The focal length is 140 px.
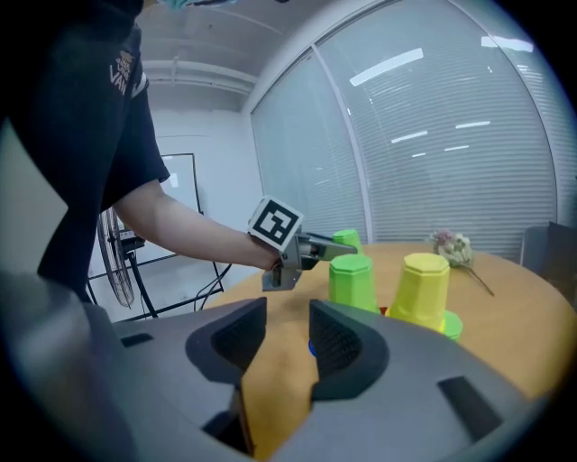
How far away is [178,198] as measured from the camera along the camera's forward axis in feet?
3.214

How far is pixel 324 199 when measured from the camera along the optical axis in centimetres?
94.6

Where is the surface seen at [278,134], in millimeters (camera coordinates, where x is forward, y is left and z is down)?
(1145, 115, -924)

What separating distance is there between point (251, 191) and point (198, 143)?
2.978ft

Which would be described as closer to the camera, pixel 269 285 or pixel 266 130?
pixel 269 285

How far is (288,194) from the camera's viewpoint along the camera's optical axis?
1.216 metres

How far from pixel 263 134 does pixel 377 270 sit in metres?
1.610

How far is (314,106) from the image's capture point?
2.609ft

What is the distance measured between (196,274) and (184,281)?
157 mm

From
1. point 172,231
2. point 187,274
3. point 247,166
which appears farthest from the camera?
point 247,166

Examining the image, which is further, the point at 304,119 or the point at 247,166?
the point at 247,166

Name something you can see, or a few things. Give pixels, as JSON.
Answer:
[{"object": "yellow cup", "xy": [422, 287]}]

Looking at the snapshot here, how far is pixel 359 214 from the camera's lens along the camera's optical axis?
772 millimetres

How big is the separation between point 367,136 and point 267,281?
88.5cm

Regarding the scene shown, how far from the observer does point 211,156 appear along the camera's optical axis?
1359 millimetres

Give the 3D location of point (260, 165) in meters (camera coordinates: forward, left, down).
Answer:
(1.468, 0.348, -0.759)

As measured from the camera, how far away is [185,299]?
1129mm

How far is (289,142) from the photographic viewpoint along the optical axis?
3.479ft
